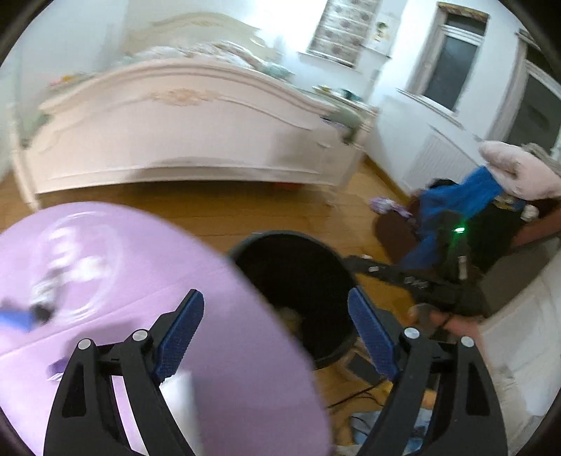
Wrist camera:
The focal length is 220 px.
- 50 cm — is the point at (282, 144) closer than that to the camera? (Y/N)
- N
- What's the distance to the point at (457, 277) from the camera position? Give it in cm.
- Roughly 16.1 cm from the viewpoint.
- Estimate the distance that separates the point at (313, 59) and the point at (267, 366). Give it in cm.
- I'd say 302.5 cm.
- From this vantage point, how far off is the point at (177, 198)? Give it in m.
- The camera is 1.070 m from the point at (177, 198).
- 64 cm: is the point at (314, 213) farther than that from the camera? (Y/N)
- Y
